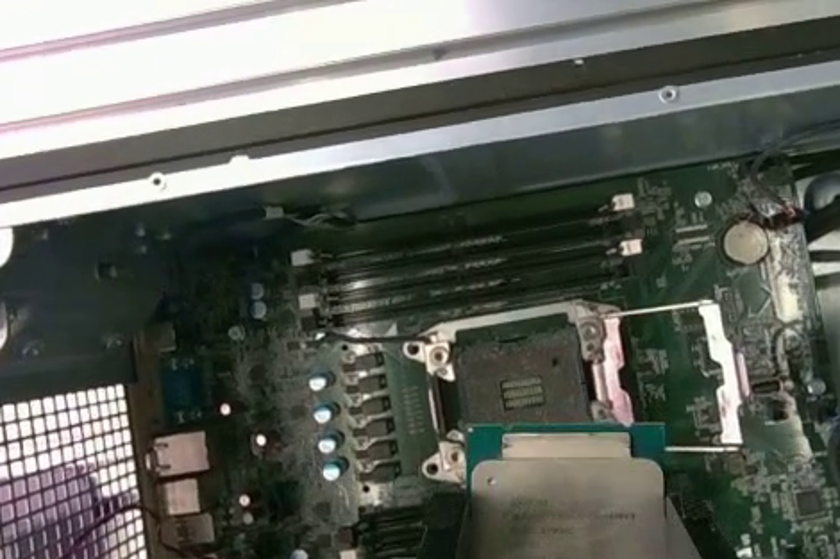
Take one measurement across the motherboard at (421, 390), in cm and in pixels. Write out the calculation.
Actual span ≈ 30.1 cm
Edge pixels: (163, 401), (818, 375)
Span in the image = √((818 - 163)² + (401 - 375)²) = 656 px
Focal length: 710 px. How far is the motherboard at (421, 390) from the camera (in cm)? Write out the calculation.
Depth = focal length · actual span / span in the image = 710 · 30.1 / 656 = 32.6 cm
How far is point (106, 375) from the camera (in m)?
0.285
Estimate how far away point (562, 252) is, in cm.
33.1
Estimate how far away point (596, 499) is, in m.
0.156
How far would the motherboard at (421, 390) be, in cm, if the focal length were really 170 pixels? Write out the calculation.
Depth = focal length · actual span / span in the image = 170 · 30.1 / 656 = 7.8 cm
